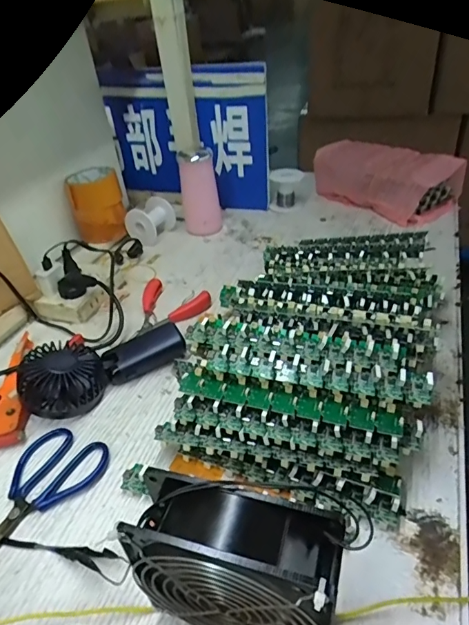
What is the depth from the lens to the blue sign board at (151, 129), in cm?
82.1
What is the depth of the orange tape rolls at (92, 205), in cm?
77.5
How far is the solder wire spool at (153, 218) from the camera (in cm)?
78.3
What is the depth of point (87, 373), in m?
0.481
